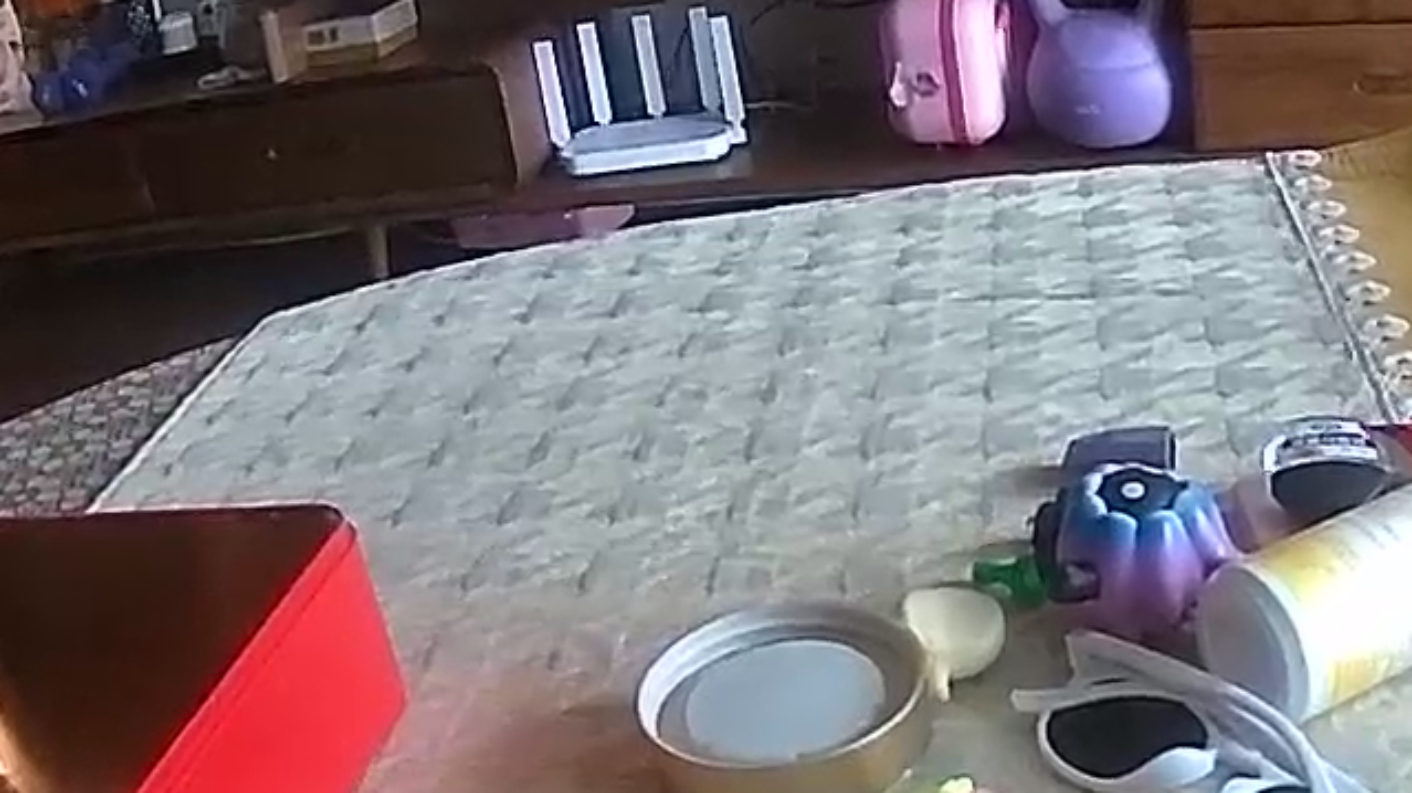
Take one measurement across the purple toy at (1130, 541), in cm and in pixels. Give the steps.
Physical size ≈ 4.5 cm
Edges: (1083, 608), (1177, 477)
Apparent size = sqrt((1177 - 1083)^2 + (608 - 477)^2) = 161 px
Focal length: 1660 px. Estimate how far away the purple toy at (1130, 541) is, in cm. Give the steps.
Distance = focal length * physical size / apparent size = 1660 * 4.5 / 161 = 46.4 cm
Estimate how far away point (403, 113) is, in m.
2.006
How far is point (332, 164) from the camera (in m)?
2.057
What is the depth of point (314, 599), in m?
0.434
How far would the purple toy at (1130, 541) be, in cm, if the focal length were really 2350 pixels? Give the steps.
Distance = focal length * physical size / apparent size = 2350 * 4.5 / 161 = 65.7 cm
